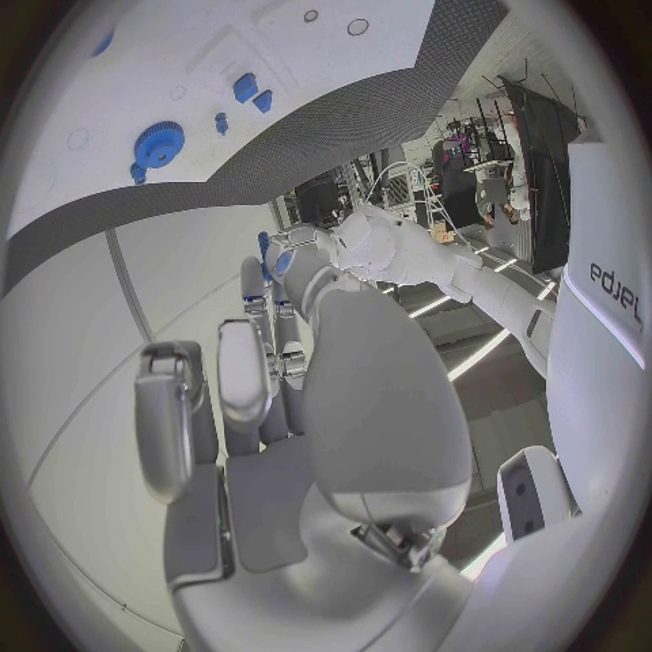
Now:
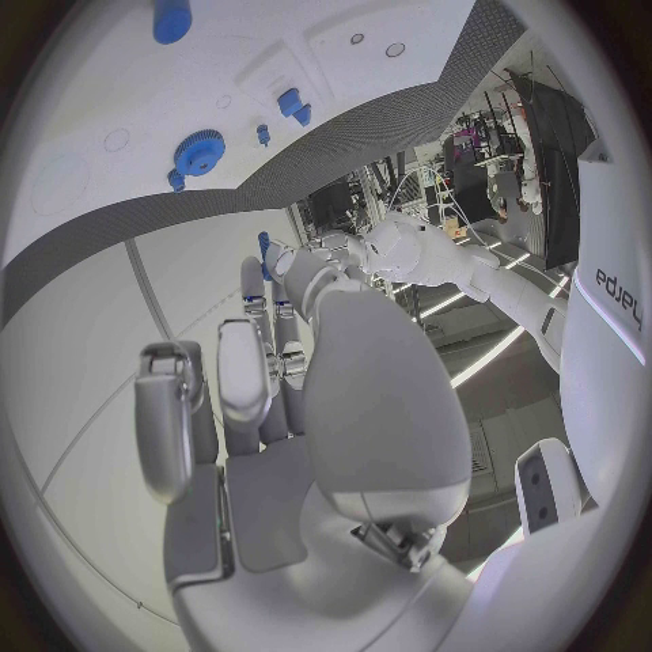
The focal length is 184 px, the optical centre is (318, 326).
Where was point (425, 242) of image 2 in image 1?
[401, 238]
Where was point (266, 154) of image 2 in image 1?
[232, 145]
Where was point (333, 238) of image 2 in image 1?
[300, 231]
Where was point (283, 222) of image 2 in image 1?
[266, 218]
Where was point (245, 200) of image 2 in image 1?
[217, 194]
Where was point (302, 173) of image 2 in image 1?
[276, 167]
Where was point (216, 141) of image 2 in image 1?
[175, 133]
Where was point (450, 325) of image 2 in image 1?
[436, 327]
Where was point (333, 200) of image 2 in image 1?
[320, 200]
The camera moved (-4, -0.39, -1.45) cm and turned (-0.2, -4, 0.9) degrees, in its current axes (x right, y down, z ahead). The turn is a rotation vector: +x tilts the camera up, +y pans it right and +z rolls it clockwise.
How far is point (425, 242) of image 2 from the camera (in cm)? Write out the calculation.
Match in image 1: (401, 238)
Lens distortion: too large to triangulate
Estimated depth ≈ 31.5 cm
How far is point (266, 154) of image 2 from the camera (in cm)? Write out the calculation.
Match in image 1: (232, 145)
Lens distortion: too large to triangulate
Estimated depth ≈ 23.8 cm
